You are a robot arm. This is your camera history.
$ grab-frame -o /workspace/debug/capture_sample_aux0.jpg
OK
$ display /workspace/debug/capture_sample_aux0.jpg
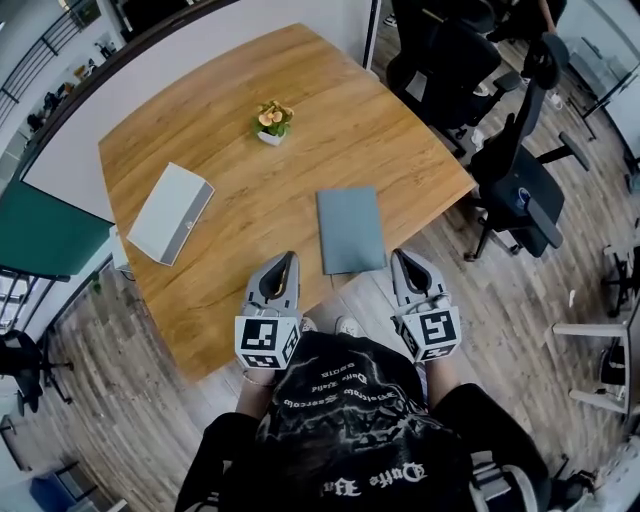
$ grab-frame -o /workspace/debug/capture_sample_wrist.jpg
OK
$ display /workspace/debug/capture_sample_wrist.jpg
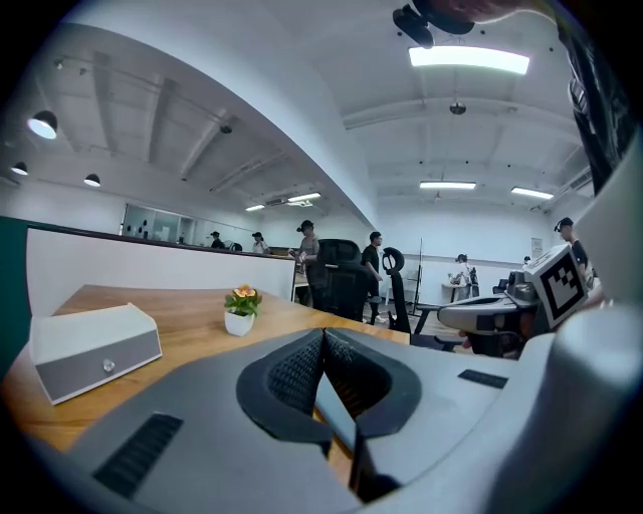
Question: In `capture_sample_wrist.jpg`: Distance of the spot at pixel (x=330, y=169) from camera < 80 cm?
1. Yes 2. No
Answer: 2.

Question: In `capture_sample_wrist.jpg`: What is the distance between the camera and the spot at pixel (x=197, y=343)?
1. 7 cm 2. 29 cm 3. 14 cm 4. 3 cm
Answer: 2.

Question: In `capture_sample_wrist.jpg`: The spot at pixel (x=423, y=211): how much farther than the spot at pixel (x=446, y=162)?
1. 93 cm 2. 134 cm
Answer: 2.

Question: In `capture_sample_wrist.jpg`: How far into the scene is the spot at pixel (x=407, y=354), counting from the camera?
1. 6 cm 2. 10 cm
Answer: 1.

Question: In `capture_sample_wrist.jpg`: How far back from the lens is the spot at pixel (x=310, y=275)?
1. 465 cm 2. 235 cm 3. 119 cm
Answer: 3.

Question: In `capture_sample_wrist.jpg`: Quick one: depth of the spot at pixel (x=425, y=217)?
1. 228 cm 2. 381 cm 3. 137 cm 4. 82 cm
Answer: 2.

